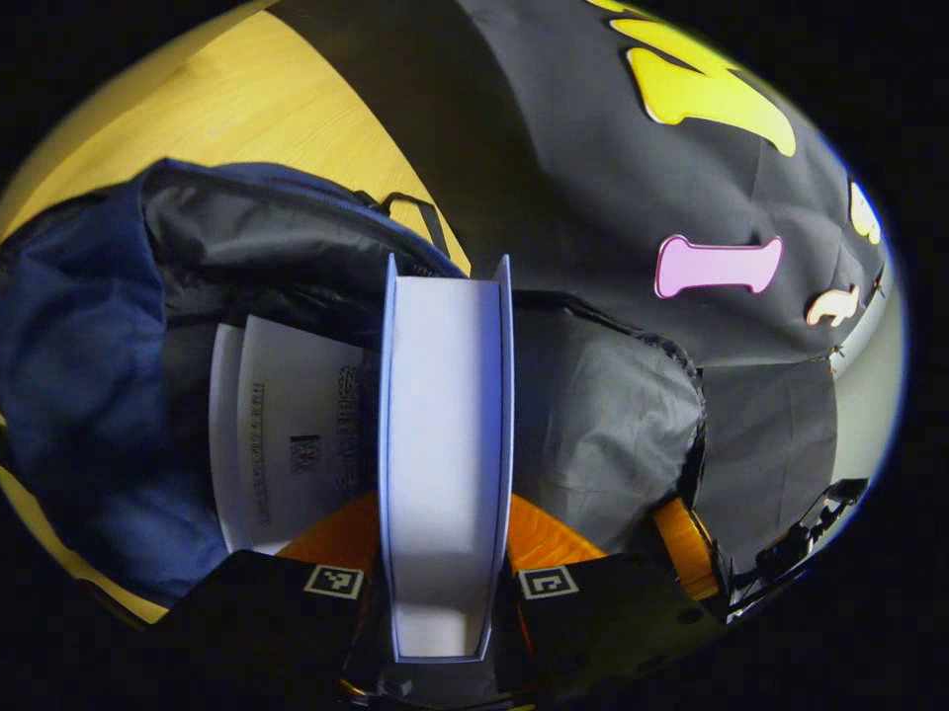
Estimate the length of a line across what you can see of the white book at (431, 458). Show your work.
Actual size ≈ 4.3 cm
Edges: (379, 458), (511, 460)
Size in the image = √((511 - 379)² + (460 - 458)²) = 132 px
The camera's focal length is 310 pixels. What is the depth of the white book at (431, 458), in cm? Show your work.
Depth = focal length · actual size / size in the image = 310 · 4.3 / 132 = 10.1 cm
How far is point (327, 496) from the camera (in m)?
0.174
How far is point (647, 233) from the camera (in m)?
0.369
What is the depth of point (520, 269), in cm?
56.4
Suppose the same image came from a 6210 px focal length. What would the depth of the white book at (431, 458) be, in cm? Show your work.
Depth = focal length · actual size / size in the image = 6210 · 4.3 / 132 = 202.3 cm
